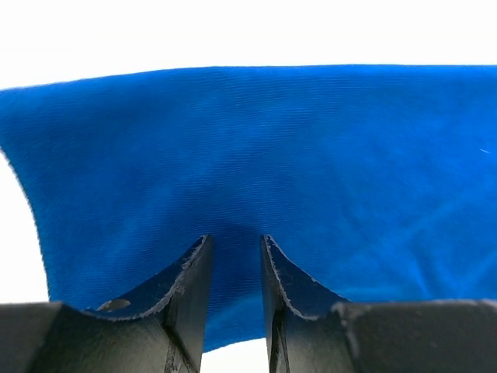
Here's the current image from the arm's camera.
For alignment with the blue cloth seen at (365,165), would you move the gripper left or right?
right
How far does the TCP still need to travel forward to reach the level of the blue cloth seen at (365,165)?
3.7 cm
